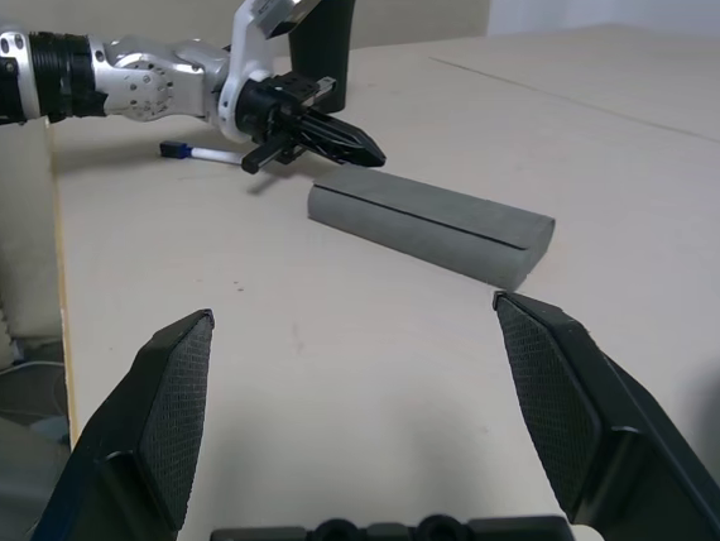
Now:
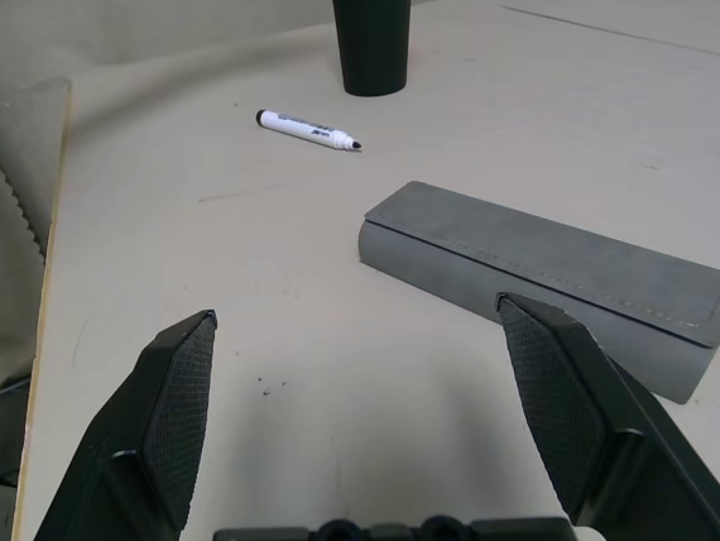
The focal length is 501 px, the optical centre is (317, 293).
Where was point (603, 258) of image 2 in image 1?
[470, 210]
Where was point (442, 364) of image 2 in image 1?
[367, 277]
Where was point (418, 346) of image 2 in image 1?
[351, 268]
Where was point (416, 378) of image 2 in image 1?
[349, 284]
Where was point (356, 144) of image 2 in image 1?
hidden
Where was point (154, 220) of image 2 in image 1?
[148, 187]
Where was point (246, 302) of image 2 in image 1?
[228, 240]
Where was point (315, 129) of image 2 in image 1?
hidden
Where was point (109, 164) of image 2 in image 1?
[101, 148]
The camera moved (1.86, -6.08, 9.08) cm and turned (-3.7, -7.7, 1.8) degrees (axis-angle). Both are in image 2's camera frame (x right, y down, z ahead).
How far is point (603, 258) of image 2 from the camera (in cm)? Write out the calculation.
Match in image 1: (470, 210)
Lens distortion: small
Corrected for the turn = (470, 210) rotated by (3.7, 7.7, -1.8) degrees = (547, 165)
Shift in y = 165 - 258 = -93 px
Pixels from centre = 165 - 293 = -128 px
Depth = (focal length × move down - pixels from centre × move ahead) / shift = (501 × (-6.08) - (-128) × 9.08) / (-93) = (-3046.08 - (-1162.24)) / (-93) = -1883.84 / (-93) = 20.3 cm
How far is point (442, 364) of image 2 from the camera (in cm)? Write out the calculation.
Match in image 1: (367, 277)
Lens distortion: small
Corrected for the turn = (367, 277) rotated by (3.7, 7.7, -1.8) degrees = (436, 241)
Shift in y = 241 - 364 = -123 px
Pixels from centre = 241 - 293 = -52 px
Depth = (focal length × move down - pixels from centre × move ahead) / shift = (501 × (-6.08) - (-52) × 9.08) / (-123) = (-3046.08 - (-472.16)) / (-123) = -2573.92 / (-123) = 20.9 cm
